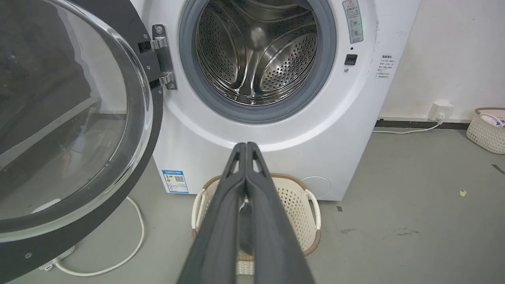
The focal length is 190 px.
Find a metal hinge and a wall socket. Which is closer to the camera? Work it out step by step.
Metal hinge: at (160, 46), depth ≈ 40.2 cm
Wall socket: at (442, 107), depth ≈ 94.5 cm
Compare the depths: 40.2 < 94.5
Answer: metal hinge
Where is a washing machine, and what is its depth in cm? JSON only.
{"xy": [292, 101], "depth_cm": 47.3}
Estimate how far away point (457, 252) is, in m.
0.516
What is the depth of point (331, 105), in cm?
46.6
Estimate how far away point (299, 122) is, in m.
0.497
